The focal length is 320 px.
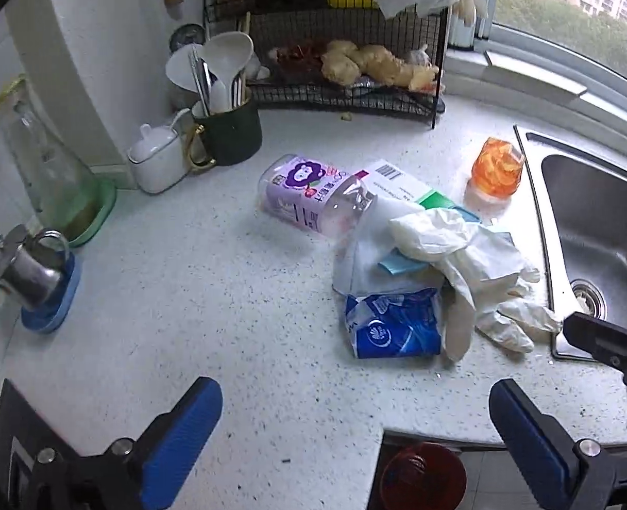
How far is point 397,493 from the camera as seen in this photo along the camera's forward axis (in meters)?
0.657

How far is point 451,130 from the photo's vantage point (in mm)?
433

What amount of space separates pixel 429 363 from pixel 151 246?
0.339 metres

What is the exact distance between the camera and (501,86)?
45.1 cm

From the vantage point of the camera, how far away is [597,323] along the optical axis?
9.6 centimetres

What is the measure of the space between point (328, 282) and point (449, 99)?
43.6 cm

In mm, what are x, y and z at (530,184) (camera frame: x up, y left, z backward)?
(106, -295, -357)

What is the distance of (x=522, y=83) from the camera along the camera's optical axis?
0.428 m

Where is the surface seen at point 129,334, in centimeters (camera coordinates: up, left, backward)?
(-7.9, 20.2, -29.3)

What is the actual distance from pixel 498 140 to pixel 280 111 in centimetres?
34.7

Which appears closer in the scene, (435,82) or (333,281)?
(333,281)

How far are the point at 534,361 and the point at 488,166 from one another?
0.729 feet

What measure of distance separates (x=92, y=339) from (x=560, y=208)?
78.8 centimetres

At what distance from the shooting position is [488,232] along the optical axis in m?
0.252

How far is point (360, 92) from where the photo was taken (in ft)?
1.419

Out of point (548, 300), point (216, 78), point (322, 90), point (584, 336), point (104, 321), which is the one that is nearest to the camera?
point (584, 336)

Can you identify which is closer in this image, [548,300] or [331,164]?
[548,300]

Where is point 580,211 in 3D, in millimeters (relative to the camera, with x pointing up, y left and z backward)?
(105, -525, -462)

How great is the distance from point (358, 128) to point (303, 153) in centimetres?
9.9

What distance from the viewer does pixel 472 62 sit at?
1.463ft

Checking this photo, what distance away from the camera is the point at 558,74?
0.421 m

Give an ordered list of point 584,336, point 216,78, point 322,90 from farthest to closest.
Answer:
1. point 322,90
2. point 216,78
3. point 584,336

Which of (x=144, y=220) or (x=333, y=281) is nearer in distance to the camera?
(x=333, y=281)
